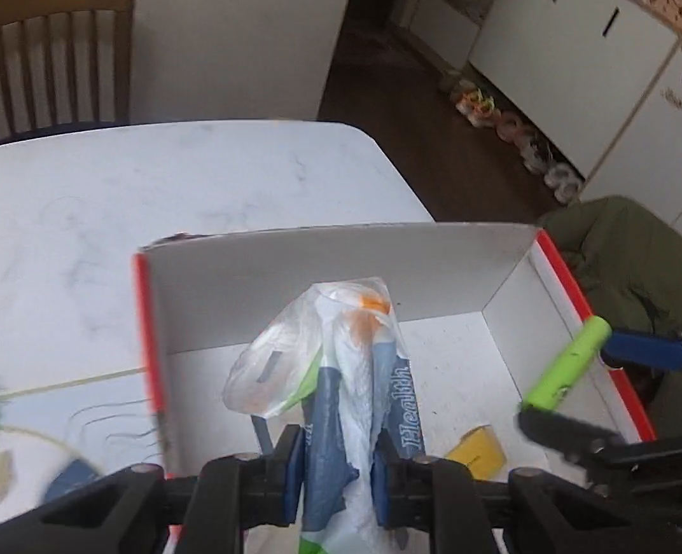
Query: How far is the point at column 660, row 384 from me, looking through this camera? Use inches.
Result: 21.7 inches
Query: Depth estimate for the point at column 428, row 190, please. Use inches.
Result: 69.5 inches
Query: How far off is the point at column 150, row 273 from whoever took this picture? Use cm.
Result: 23.8 centimeters
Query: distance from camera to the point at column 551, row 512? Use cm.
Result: 7.3 centimeters
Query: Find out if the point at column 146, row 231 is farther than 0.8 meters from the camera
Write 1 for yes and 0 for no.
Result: 0
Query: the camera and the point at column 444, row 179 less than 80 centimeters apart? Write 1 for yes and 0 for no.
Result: 0
